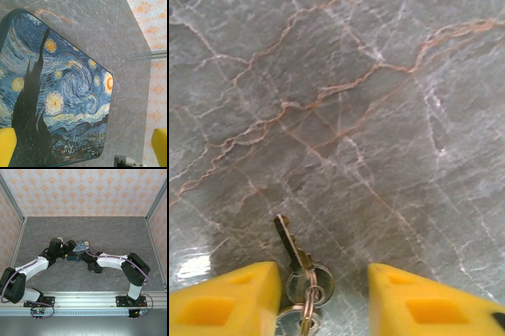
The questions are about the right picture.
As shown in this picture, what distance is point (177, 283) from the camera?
9.0 centimetres

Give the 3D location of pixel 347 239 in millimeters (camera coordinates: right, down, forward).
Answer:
(3, 20, 90)

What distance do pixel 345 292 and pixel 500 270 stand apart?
0.047 meters

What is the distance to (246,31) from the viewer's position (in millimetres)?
74

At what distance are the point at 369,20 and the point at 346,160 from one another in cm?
3.5

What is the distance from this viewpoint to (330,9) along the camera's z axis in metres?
0.075

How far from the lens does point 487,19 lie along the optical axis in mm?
78

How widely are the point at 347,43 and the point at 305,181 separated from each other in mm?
37

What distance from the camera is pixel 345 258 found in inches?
3.61

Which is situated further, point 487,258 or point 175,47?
point 487,258

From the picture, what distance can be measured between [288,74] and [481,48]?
4.9 centimetres

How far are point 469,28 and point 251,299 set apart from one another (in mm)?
82

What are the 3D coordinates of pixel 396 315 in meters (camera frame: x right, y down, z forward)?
(0.012, 0.030, 0.065)

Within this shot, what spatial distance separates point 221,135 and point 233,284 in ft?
0.123

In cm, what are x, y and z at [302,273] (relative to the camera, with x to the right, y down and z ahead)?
(-1.0, 3.0, 9.0)

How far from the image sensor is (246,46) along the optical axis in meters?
0.075

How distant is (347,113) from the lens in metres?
0.081

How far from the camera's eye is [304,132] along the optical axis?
0.082m

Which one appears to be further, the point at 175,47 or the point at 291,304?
the point at 291,304

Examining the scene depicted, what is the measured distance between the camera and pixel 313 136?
8.2 centimetres
